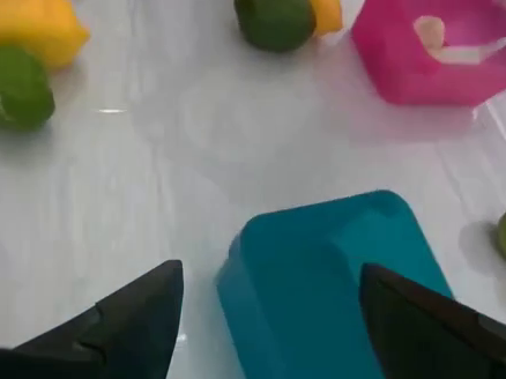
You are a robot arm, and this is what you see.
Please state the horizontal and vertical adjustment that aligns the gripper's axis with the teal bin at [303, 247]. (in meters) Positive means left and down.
(-0.035, 0.067)

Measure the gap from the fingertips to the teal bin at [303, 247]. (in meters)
0.171

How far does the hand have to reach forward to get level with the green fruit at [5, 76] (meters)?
0.122

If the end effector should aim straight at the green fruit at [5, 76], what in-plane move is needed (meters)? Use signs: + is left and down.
(0.141, -0.053)

